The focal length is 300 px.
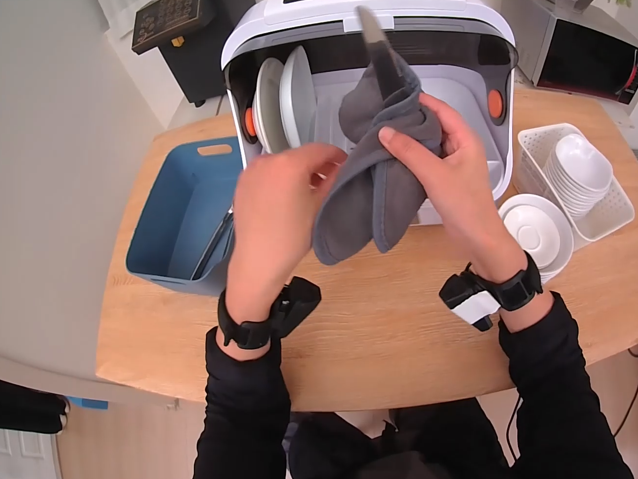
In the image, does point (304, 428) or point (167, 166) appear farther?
point (304, 428)

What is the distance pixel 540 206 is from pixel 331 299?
310 millimetres

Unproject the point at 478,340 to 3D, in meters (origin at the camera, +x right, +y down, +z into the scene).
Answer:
(0.201, 0.131, 0.329)

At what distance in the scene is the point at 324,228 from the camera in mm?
222

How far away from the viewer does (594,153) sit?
0.281 metres

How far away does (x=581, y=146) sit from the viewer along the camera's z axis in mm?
293

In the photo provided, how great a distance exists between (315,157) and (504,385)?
355 millimetres

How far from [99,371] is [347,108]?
62.2 cm

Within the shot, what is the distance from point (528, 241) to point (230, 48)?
439mm

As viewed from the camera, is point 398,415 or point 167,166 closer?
point 167,166

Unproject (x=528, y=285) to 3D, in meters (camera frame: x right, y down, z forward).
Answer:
(0.180, 0.040, 0.211)

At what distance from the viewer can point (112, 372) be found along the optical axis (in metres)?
0.421

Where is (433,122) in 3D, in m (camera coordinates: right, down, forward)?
(0.086, -0.090, 0.206)

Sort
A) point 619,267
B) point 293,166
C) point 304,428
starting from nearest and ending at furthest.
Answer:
point 293,166 → point 619,267 → point 304,428

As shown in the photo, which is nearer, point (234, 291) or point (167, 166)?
point (234, 291)

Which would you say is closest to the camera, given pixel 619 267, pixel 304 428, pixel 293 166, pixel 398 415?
pixel 293 166

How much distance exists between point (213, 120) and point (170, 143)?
122 millimetres

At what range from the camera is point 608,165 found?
10.64 inches

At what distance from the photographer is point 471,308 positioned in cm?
25.0

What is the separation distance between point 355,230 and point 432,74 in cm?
44.1

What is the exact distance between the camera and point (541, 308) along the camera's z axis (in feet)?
0.743

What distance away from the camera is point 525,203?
317mm

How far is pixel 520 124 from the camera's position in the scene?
0.455 meters
